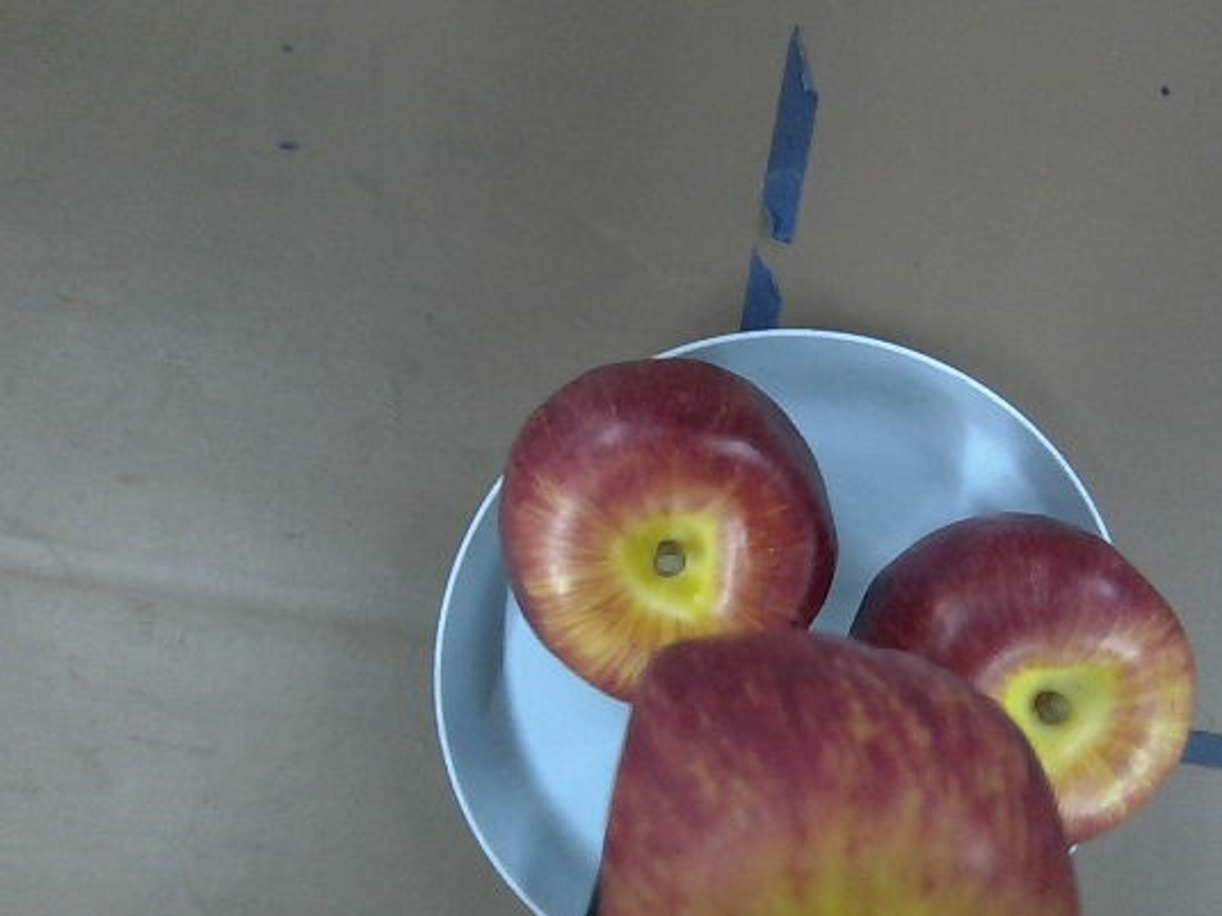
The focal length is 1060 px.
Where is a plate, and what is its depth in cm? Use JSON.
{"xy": [917, 444], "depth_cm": 28.5}
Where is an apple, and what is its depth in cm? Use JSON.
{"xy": [839, 882], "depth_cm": 11.0}
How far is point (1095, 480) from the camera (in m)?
0.293
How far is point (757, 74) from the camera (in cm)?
27.4
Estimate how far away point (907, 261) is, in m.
0.282
